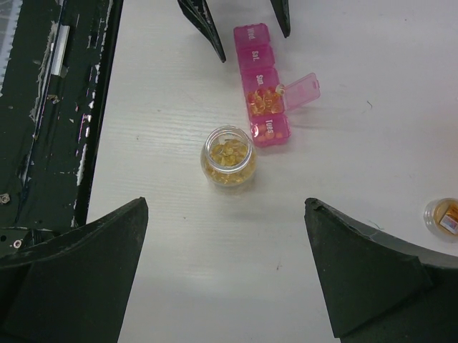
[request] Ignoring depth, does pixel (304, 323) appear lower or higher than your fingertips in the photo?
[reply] lower
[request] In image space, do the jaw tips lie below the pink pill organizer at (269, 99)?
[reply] yes
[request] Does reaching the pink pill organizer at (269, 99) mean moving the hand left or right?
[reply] right
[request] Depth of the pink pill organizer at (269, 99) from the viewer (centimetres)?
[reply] 29.5 cm
